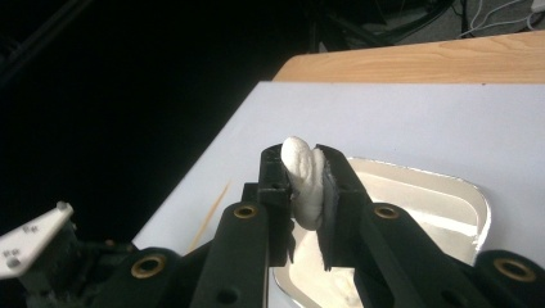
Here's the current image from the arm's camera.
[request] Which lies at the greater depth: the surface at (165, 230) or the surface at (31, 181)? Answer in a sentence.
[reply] The surface at (31, 181) sits farther back.
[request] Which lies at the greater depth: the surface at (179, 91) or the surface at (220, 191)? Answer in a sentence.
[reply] The surface at (179, 91) sits farther back.
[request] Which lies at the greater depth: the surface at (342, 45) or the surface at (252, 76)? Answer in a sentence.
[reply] The surface at (342, 45) sits farther back.
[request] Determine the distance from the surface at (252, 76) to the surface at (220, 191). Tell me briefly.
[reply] Looks like 0.71 metres.
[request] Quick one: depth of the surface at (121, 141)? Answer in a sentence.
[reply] I'd estimate 0.77 metres.
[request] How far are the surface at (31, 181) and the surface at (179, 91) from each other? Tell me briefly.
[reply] 0.44 metres or so.
